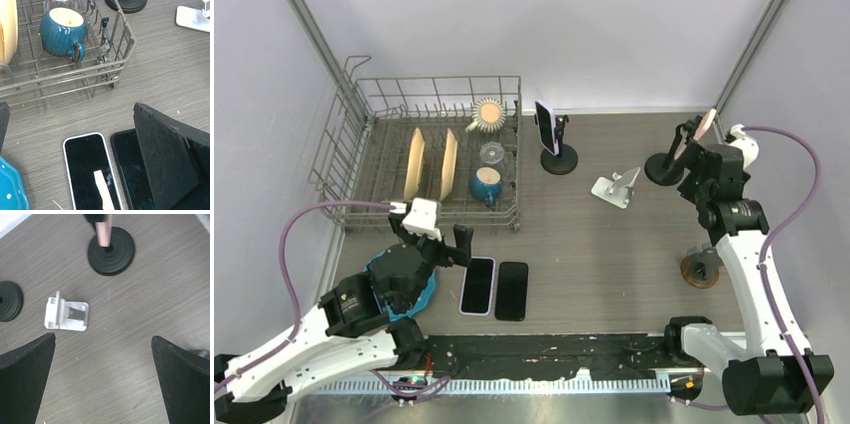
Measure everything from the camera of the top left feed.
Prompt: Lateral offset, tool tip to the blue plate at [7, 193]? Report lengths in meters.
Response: 0.107 meters to the left or so.

